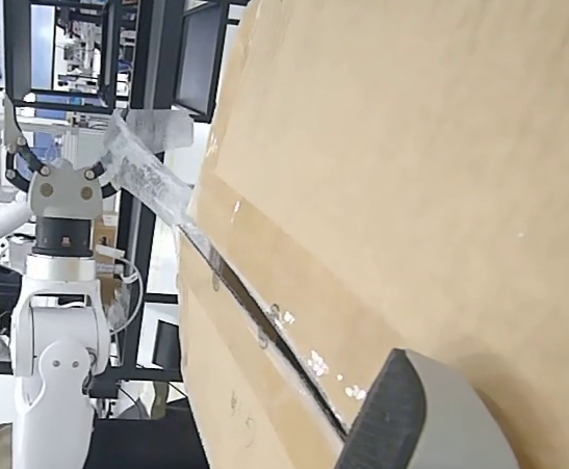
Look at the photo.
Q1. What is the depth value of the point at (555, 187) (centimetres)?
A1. 9.7 centimetres.

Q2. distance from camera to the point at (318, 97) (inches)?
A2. 6.9 inches.

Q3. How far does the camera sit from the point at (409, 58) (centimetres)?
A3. 13.7 centimetres.

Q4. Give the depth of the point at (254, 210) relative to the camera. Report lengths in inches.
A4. 8.2 inches.

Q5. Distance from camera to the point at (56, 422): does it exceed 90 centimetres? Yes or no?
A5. No.

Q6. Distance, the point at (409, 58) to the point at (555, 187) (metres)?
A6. 0.055 metres.

